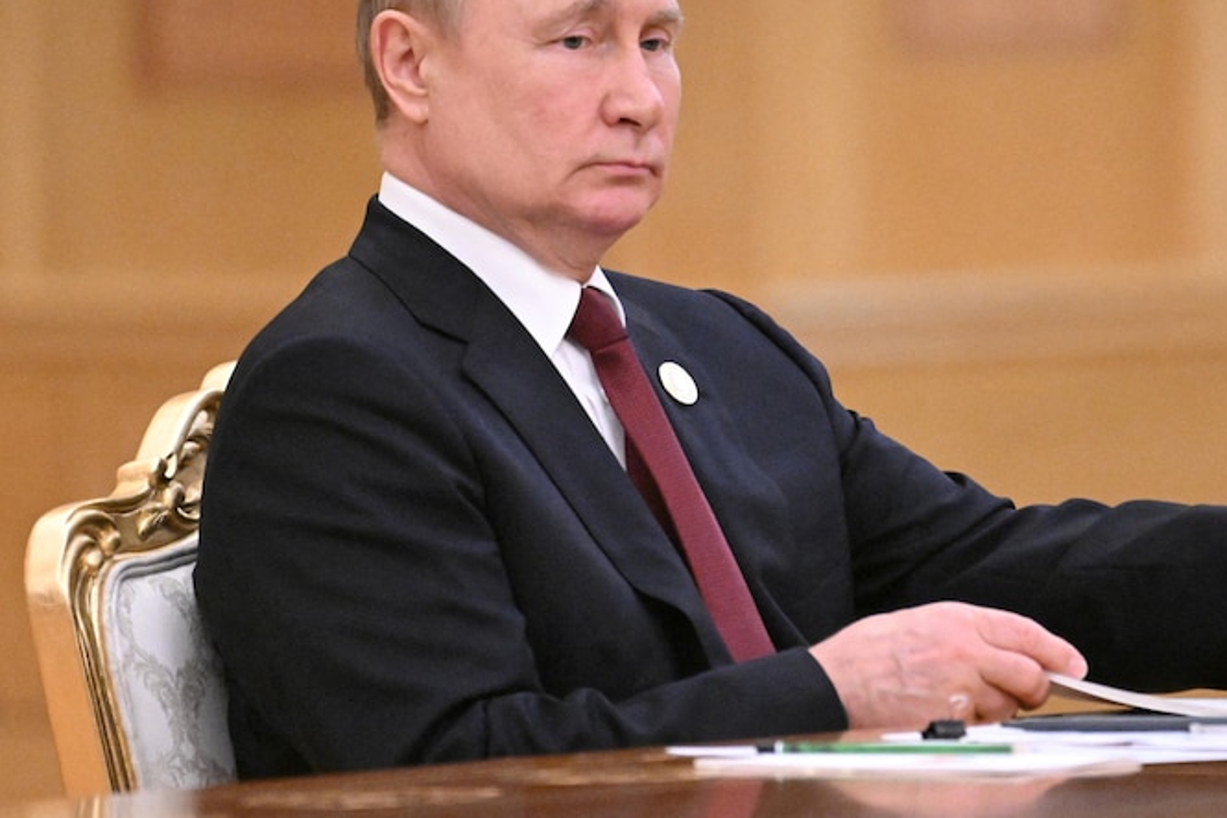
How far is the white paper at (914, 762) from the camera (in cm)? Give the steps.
Edge pixels: (692, 762), (1138, 767)
Actual span ≈ 24.3 cm
Span in the image = √((1138 − 692)² + (767 − 762)²) = 446 px
Focal length ≈ 12000 px
Depth = focal length × actual span ÷ span in the image = 12000 × 24.3 ÷ 446 = 653.8 cm
